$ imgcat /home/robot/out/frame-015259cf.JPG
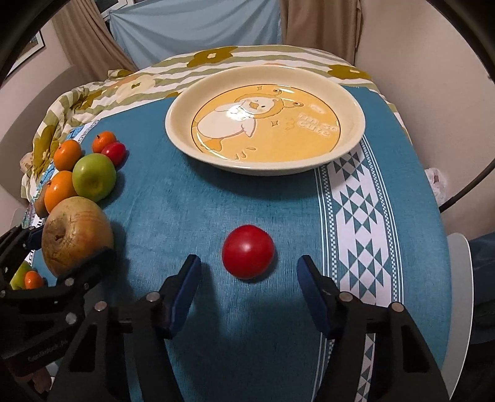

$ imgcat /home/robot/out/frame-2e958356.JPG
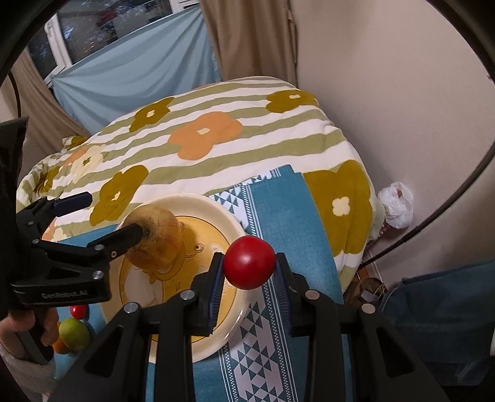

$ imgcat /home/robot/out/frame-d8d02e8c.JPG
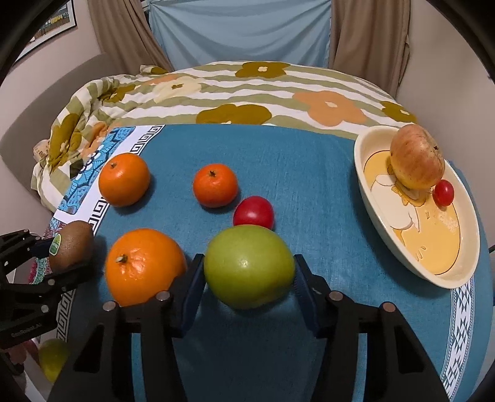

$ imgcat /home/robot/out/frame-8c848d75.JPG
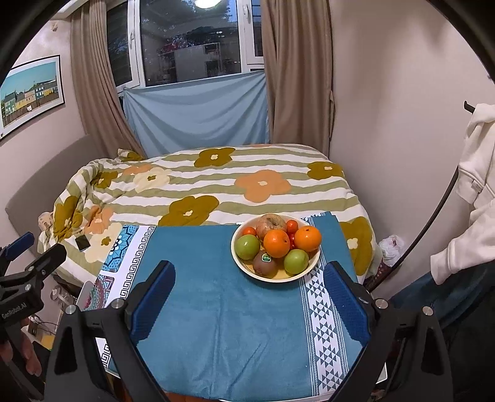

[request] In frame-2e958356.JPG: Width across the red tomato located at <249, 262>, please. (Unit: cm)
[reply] 2.9
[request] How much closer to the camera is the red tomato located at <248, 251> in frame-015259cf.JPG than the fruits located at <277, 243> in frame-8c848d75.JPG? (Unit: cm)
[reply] 25.4
